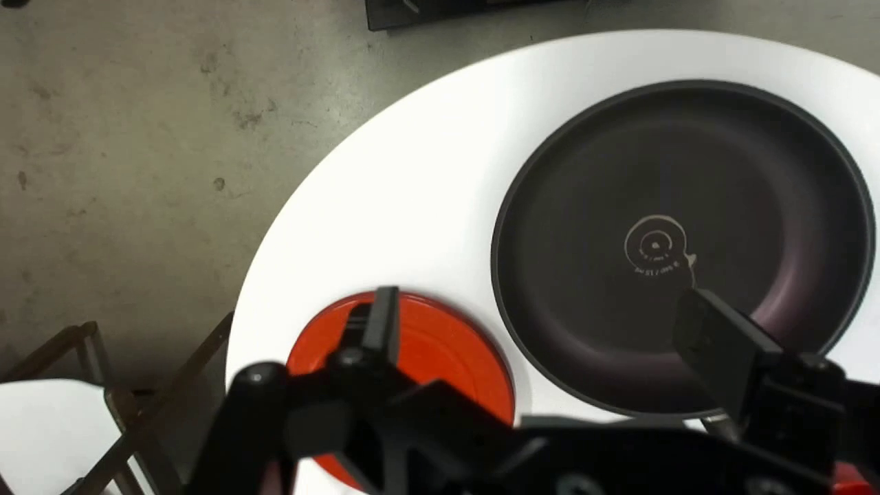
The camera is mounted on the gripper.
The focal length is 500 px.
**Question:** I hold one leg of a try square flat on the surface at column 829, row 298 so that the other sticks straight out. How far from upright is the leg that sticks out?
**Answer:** Approx. 66°

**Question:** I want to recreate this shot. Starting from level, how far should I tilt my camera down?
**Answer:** Approx. 72°

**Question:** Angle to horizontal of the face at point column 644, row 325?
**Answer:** Approx. 3°

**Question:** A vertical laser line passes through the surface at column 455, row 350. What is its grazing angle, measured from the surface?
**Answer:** Approx. 68°

